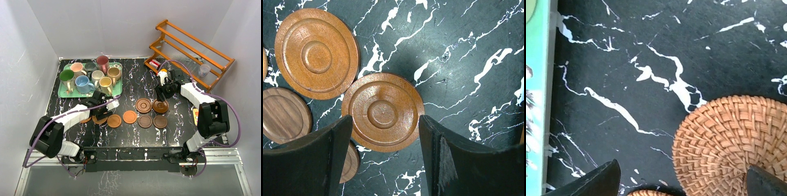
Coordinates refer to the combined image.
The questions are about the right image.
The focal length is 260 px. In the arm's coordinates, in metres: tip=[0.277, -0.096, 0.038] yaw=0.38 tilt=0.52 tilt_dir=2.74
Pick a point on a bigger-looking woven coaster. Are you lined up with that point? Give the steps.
Bigger-looking woven coaster: pixel (751, 161)
Spot straight below the gripper: (692, 152)
Offset right in the image ≈ 0.037 m
Offset up in the image ≈ 0.004 m
Image right, in the arm's axes = (cos(yaw), sin(yaw)) = (cos(0.38), sin(0.38)) = (0.929, 0.371)
Image up, in the arm's axes = (-sin(yaw), cos(yaw)) = (-0.371, 0.929)
Move = offset right × image right + offset up × image up = 0.037 × (0.929, 0.371) + 0.004 × (-0.371, 0.929) = (0.033, 0.017) m
New position = tip + move = (0.277, -0.096) + (0.033, 0.017) = (0.310, -0.079) m
Distance to move = √(0.033² + 0.017²) = 0.037 m
Lined up (within 0.02 m)? 0.037 ≥ 0.02, so no
